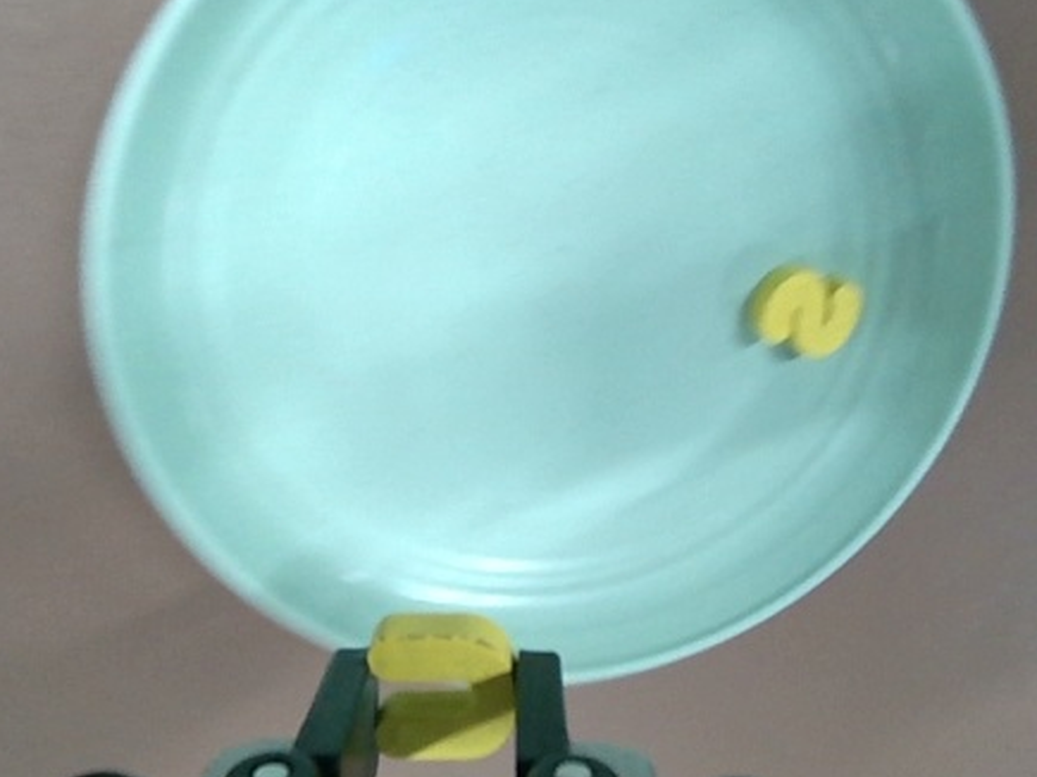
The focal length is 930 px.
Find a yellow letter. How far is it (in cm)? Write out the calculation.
Pixel: (442, 670)
Edges: (442, 613), (442, 761)
Apparent size = 761 - 613 = 148 px
Physical size ≈ 2.4 cm
Distance from the camera = focal length · physical size / apparent size = 930 · 2.4 / 148 = 15.1 cm
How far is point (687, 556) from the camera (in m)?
0.246
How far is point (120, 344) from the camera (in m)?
0.189
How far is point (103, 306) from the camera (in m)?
0.183
